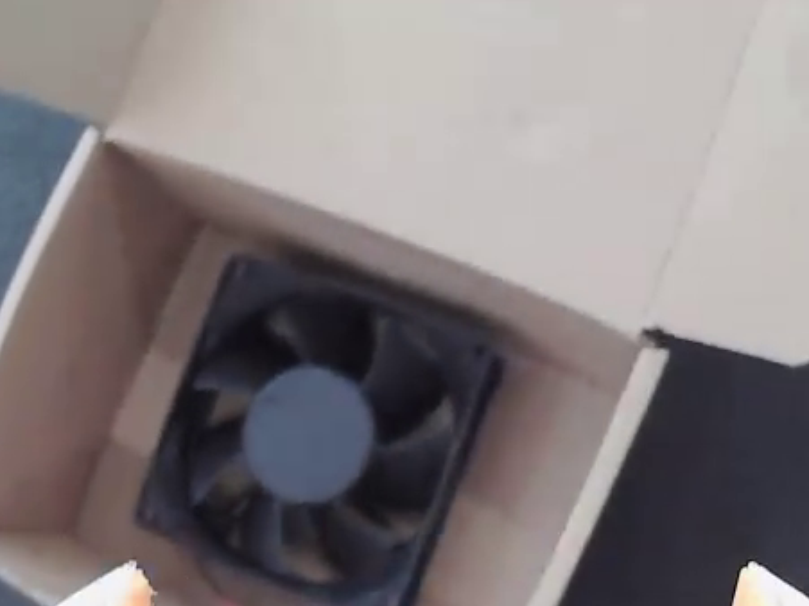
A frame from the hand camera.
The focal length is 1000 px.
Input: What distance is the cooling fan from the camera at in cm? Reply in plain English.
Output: Approximately 30.2 centimeters.
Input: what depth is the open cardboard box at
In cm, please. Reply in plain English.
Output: Roughly 27.6 centimeters from the viewpoint.
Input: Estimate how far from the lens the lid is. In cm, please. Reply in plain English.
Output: I'd estimate 24.0 centimeters.
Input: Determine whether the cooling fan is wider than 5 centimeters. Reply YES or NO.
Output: YES
